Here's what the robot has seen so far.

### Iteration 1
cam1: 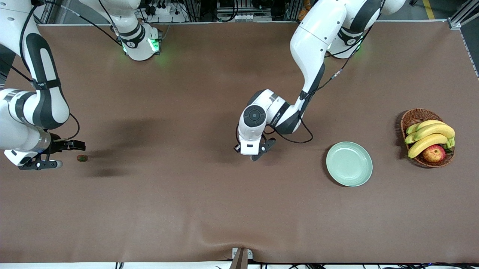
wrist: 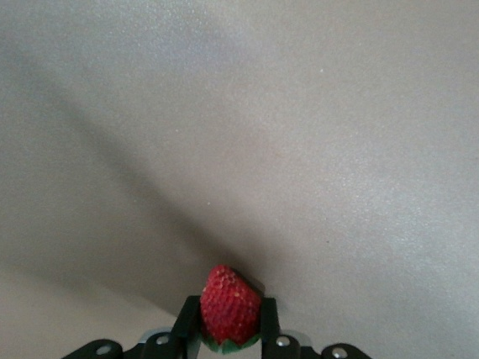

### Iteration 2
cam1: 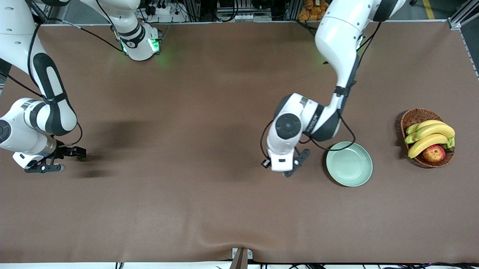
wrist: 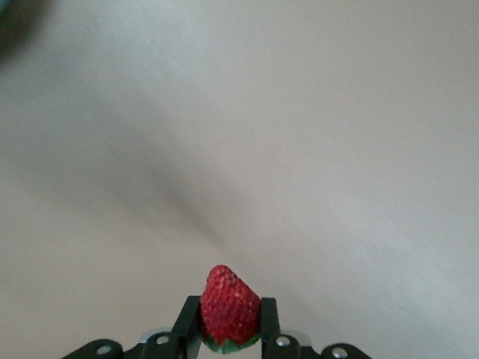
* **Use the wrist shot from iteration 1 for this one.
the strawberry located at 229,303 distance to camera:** 14.4 centimeters
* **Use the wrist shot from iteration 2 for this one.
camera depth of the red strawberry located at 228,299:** 14.1 centimeters
